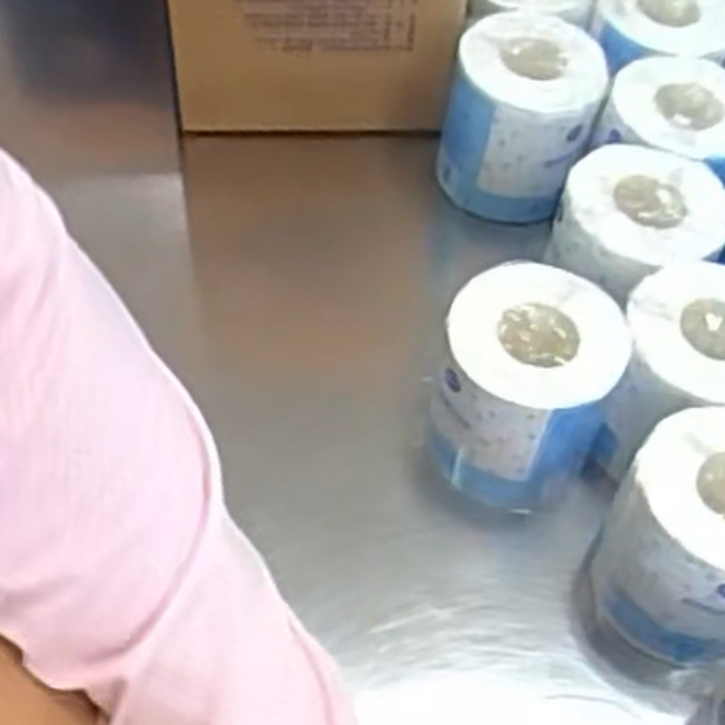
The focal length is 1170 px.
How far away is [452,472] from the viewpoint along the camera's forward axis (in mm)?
694

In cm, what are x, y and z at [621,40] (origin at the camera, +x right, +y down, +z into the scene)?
(17.8, -22.3, 81.3)

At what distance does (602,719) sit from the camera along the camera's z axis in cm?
51.7

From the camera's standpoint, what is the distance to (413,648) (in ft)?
2.117

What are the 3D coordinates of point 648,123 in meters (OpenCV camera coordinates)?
(0.184, -0.155, 0.761)

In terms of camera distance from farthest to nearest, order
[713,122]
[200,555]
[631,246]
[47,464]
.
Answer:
[713,122] → [631,246] → [200,555] → [47,464]

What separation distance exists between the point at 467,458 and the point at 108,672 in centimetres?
37.2

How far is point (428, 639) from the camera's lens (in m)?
0.650

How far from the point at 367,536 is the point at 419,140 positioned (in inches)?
13.34

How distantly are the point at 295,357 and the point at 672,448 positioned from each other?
39.6 cm

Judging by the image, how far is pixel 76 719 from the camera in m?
0.349

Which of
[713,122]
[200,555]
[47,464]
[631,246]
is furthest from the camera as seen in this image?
[713,122]

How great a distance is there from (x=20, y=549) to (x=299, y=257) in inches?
24.99

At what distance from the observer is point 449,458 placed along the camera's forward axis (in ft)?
2.264

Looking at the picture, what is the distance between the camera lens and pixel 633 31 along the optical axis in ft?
2.696

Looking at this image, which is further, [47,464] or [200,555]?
[200,555]

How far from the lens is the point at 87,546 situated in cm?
30.9

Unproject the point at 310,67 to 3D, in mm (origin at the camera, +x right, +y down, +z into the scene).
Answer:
(-38, -211, 832)

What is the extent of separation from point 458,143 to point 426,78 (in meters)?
0.073

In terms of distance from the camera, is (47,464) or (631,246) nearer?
(47,464)

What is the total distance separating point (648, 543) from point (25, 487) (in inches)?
14.63

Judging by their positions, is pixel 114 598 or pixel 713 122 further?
pixel 713 122

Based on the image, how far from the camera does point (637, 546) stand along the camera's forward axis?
23.25 inches
